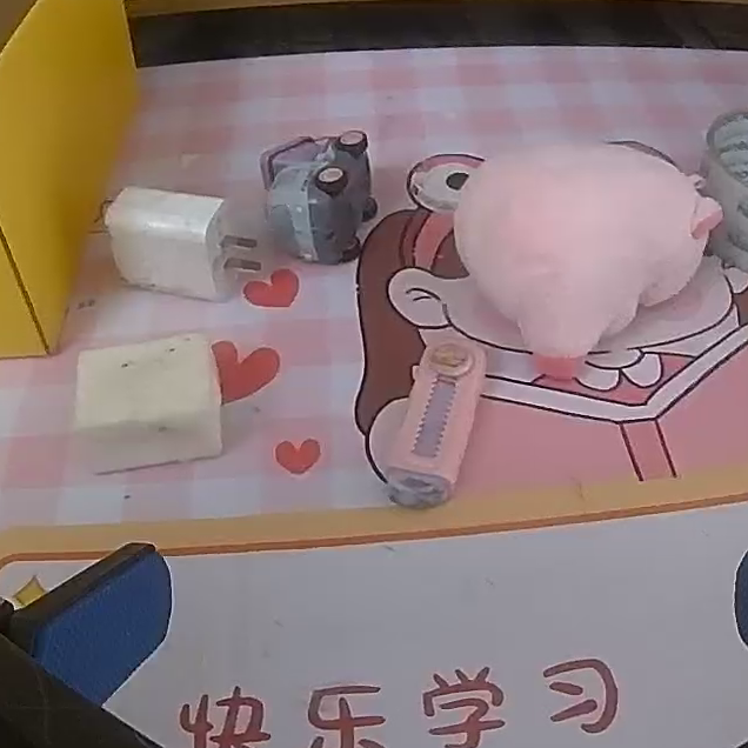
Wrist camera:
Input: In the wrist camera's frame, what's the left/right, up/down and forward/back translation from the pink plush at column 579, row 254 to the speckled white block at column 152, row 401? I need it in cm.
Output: 15cm to the left / 5cm down / 1cm back.
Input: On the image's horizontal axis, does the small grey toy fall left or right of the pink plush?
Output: Left.
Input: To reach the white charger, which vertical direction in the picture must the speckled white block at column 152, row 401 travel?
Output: Up.
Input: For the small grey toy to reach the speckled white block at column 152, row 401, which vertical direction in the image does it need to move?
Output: Down.
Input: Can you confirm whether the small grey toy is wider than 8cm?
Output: No.
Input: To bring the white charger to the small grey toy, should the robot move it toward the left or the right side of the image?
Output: Right.
